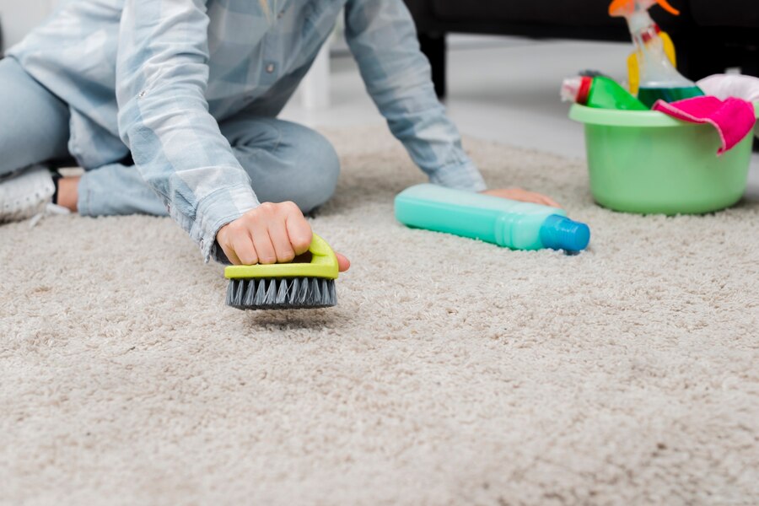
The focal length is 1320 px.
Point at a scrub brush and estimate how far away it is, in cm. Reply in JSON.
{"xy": [286, 282], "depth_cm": 137.9}
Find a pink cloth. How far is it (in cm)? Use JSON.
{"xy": [715, 115], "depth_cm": 176.6}
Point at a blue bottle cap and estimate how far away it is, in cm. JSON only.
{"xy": [564, 234], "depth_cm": 169.0}
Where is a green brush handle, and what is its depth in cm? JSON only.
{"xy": [293, 270], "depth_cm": 136.2}
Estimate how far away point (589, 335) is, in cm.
142.9
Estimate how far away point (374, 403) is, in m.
1.294
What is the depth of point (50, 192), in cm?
198.1
